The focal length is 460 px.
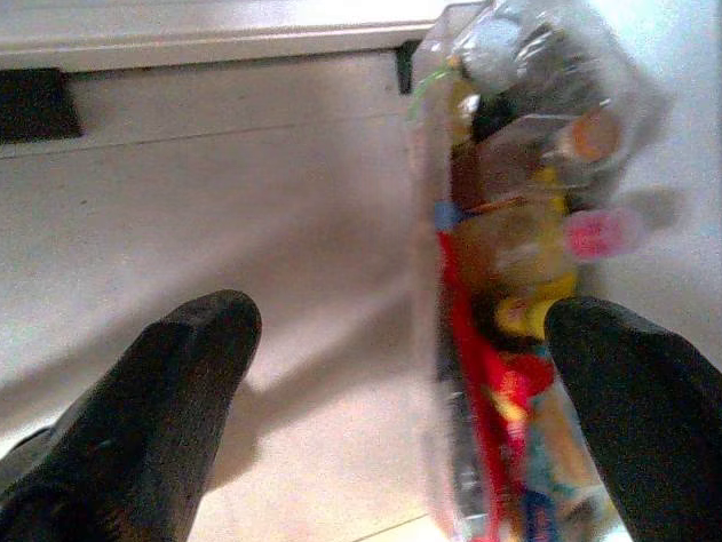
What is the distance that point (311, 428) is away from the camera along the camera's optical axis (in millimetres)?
628

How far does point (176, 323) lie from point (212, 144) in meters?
0.572

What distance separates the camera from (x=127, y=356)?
68 mm

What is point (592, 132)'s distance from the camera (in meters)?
0.373

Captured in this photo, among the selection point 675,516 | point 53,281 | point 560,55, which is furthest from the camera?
point 53,281

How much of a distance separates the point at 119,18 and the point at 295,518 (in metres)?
0.658

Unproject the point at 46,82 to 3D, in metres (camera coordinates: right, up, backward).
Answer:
(-0.366, 0.219, -0.537)

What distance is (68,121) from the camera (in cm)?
54.8

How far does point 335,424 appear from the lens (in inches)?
25.08

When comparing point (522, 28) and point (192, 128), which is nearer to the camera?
point (522, 28)

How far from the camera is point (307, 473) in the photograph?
0.626 m

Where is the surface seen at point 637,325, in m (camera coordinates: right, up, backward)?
(0.048, -0.009, -0.080)

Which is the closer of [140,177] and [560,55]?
[560,55]

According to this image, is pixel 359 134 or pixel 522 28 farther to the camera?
pixel 359 134

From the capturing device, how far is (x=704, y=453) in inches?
2.41

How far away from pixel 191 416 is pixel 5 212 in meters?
0.611

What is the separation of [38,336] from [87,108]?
0.277m

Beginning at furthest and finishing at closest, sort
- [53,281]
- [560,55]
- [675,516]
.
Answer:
[53,281] → [560,55] → [675,516]

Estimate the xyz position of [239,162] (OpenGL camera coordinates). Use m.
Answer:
(-0.159, 0.142, -0.607)

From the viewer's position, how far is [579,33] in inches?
15.66

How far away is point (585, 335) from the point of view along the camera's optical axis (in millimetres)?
87

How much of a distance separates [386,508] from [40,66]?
2.341 ft

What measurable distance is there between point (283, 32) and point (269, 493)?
60.6 centimetres
